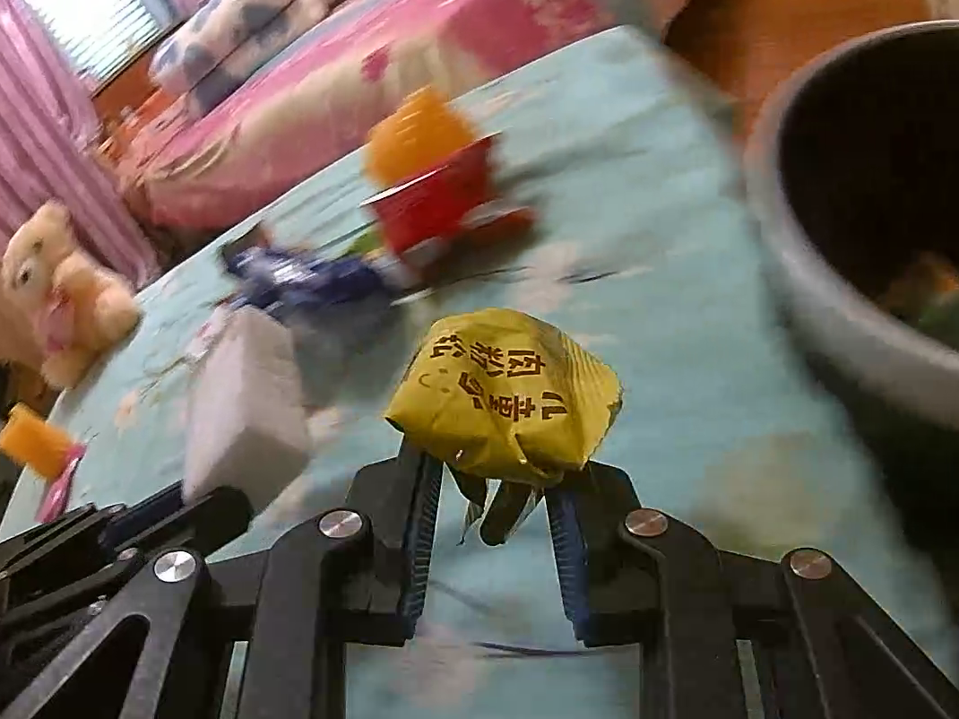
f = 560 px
Looking at the yellow wrapper at (496, 391), how wide is it? Tell me briefly.
Looks like 3.6cm.
depth check: the yellow wrapper at (496, 391) vs the teddy bear at (78, 306), which is farther
Tell me briefly.
The teddy bear.
